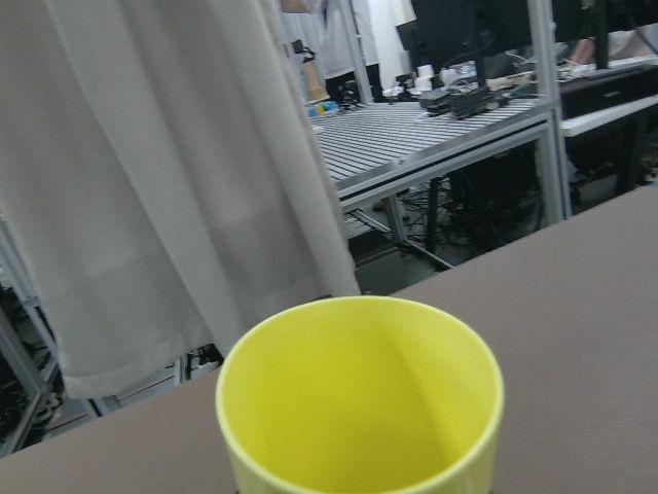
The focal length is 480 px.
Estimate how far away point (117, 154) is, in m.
0.81
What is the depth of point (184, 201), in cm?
86.8
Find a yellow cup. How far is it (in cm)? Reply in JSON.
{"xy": [325, 417], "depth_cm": 16.1}
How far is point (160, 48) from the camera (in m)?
0.87
